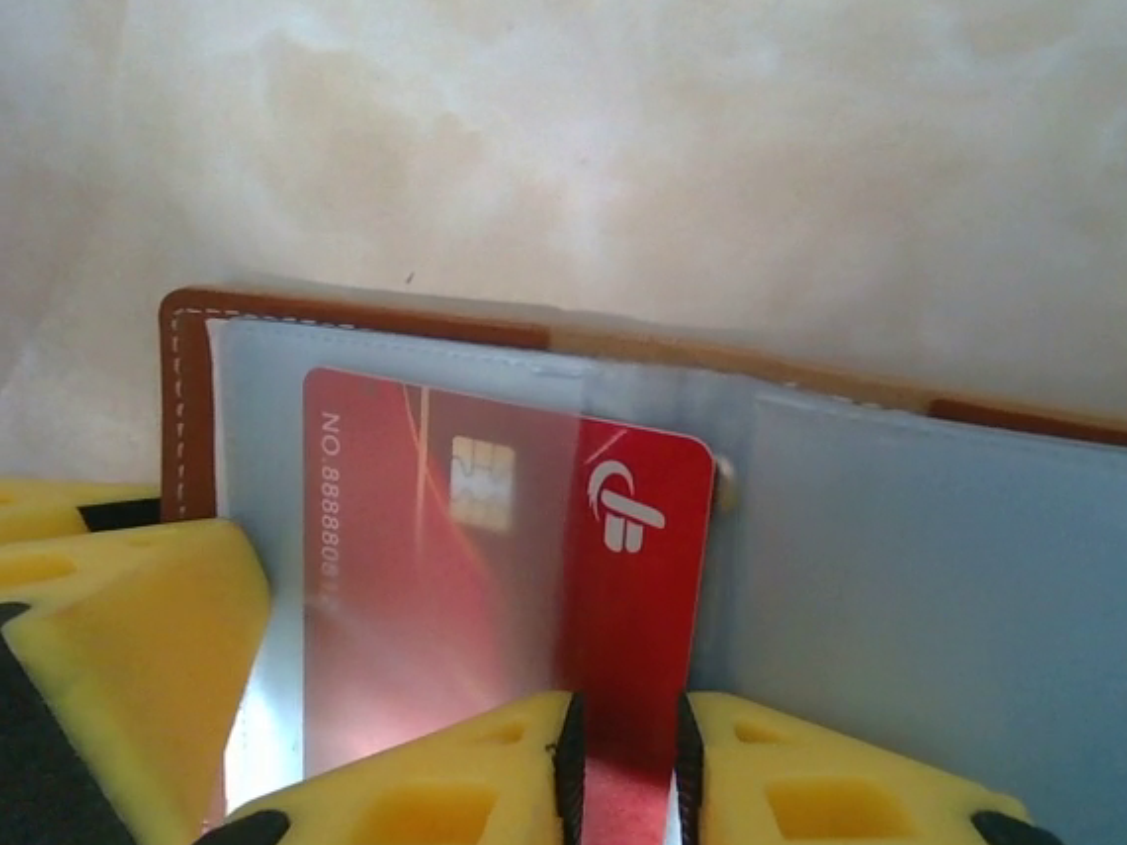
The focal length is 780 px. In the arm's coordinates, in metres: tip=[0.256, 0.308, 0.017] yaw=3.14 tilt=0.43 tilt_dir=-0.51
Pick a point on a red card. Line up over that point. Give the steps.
Red card: at (489, 566)
Where the gripper would land: (632, 730)
Gap right in the picture ≈ -0.019 m
Gap up in the picture ≈ 0.018 m
Picture right, in the arm's axes = (cos(yaw), sin(yaw)) = (cos(3.14), sin(3.14)) = (-1.000, 0.002)
Picture up, in the arm's axes = (-sin(yaw), cos(yaw)) = (-0.002, -1.000)
Move = gap right × picture right + gap up × picture up = -0.019 × (-1.000, 0.002) + 0.018 × (-0.002, -1.000) = (0.019, -0.018) m
Target = tip + move = (0.256, 0.308) + (0.019, -0.018) = (0.275, 0.290) m
Length of the move = √(0.019² + (-0.018)²) = 0.026 m
Lined up before moving (within 0.02 m)? 0.026 ≥ 0.02, so no
